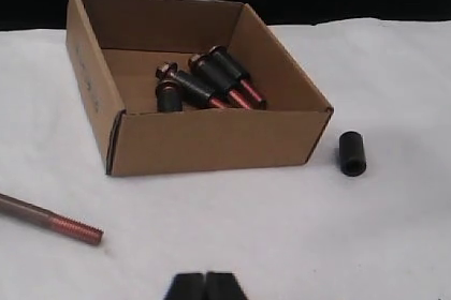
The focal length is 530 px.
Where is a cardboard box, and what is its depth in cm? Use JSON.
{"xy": [122, 34], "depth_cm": 43.2}
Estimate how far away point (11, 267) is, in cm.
26.7
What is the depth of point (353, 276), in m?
0.318
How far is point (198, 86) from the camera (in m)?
0.402
